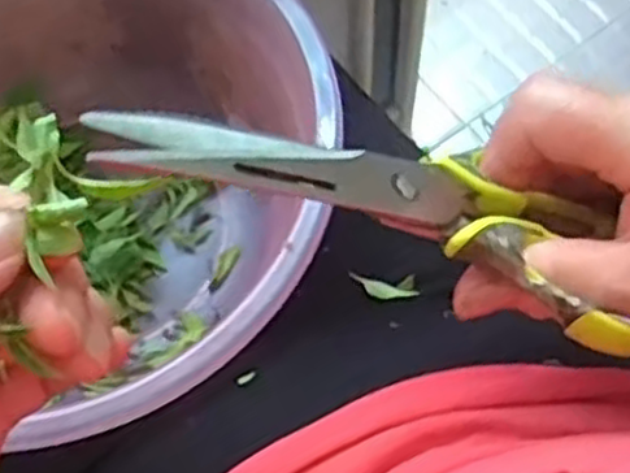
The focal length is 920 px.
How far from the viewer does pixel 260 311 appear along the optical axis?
0.36m

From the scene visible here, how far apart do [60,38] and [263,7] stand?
0.14 metres

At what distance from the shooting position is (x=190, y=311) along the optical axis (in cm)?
45.8

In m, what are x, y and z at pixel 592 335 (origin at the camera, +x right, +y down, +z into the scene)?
(0.086, 0.031, 0.278)

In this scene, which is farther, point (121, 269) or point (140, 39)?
point (140, 39)

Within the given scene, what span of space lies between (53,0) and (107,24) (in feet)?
0.10

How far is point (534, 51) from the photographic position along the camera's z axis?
1225 mm

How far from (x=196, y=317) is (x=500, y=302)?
0.691ft

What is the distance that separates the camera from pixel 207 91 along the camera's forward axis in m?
0.50

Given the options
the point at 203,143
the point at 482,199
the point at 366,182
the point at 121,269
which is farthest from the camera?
the point at 121,269

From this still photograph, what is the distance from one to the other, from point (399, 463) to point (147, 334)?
192 mm

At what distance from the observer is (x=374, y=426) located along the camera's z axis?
312 millimetres

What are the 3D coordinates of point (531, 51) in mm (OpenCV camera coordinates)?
(292, -248, 1227)

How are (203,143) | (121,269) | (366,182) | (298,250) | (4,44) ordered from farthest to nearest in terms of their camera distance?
(4,44) → (121,269) → (298,250) → (366,182) → (203,143)

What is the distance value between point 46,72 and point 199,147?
1.025 feet

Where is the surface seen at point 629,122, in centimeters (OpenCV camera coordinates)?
(9.0, -3.3, 26.0)

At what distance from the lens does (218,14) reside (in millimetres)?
468

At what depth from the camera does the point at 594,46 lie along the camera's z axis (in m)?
1.24

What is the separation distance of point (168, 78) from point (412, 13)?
0.44 m

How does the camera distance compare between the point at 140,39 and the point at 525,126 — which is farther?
the point at 140,39

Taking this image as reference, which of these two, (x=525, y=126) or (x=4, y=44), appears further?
(x=4, y=44)

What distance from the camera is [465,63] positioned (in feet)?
4.12

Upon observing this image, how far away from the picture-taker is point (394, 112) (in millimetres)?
1011
